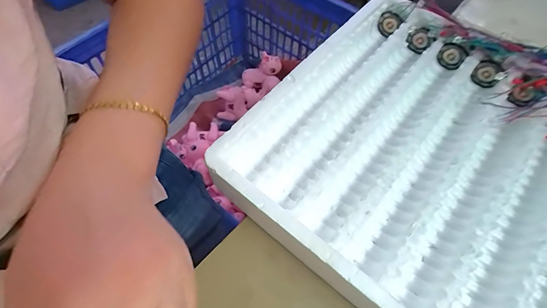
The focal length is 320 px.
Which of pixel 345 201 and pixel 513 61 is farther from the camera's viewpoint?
pixel 513 61

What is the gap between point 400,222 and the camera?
0.752 feet

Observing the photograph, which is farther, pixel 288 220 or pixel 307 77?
pixel 307 77

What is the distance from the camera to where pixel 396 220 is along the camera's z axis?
23.1cm

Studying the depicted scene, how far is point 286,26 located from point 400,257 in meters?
0.959

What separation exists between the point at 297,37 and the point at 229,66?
1.201 feet

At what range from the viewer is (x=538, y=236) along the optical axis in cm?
20.7

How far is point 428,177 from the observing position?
245 millimetres

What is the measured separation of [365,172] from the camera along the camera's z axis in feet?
0.813

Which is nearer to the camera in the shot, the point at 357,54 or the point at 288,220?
the point at 288,220

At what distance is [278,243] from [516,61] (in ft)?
0.801

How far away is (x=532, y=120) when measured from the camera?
253 millimetres

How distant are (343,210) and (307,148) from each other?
0.174ft

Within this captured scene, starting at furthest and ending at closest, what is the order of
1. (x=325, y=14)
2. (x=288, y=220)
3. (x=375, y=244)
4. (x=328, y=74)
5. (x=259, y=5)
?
1. (x=259, y=5)
2. (x=325, y=14)
3. (x=328, y=74)
4. (x=375, y=244)
5. (x=288, y=220)

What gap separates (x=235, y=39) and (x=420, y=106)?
1.069 meters

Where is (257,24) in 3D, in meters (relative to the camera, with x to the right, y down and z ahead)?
(-0.058, -0.452, 1.132)

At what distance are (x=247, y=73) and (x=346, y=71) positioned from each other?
3.114ft

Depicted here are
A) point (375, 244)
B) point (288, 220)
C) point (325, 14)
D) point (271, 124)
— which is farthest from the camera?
point (325, 14)

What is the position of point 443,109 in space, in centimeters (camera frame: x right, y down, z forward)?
(13.8, -3.6, 26.2)

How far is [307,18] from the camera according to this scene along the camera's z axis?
3.028ft

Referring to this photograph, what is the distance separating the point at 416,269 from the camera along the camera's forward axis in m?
0.213

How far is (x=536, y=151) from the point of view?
0.851 feet

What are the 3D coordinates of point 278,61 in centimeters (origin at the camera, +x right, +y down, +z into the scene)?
(1.9, -33.0, 115.6)
